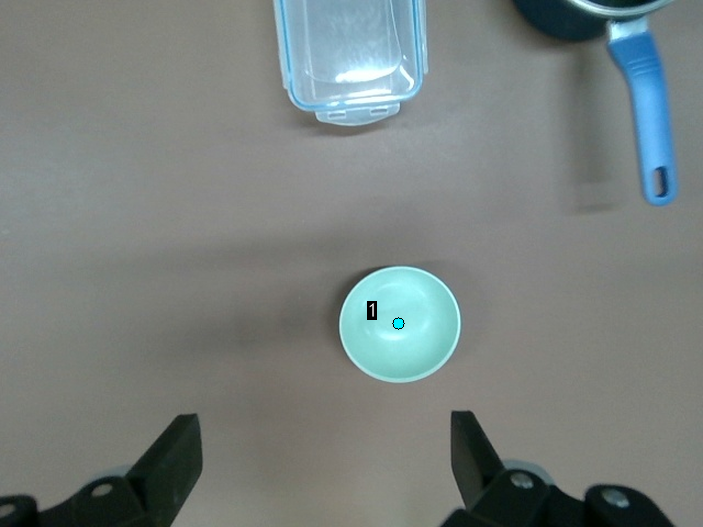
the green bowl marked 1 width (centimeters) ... 13.8
